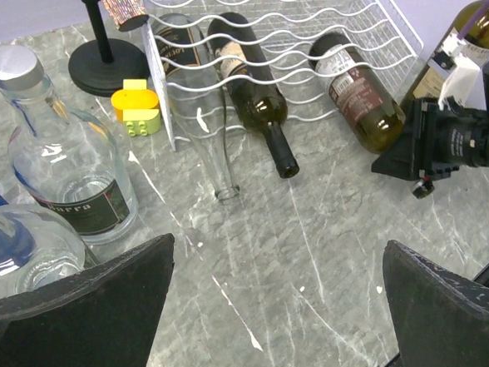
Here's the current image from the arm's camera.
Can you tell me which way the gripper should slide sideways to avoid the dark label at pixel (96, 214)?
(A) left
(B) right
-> (B)
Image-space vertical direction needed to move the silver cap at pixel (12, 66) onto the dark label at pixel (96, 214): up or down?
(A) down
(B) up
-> (A)
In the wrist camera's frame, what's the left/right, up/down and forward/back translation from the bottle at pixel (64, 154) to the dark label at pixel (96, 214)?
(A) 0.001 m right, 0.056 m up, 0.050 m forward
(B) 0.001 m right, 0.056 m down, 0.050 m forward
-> (B)
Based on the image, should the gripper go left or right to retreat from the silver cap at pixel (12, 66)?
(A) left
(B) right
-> (B)
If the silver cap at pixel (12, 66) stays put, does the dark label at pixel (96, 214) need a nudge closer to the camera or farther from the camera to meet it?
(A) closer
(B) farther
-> (A)
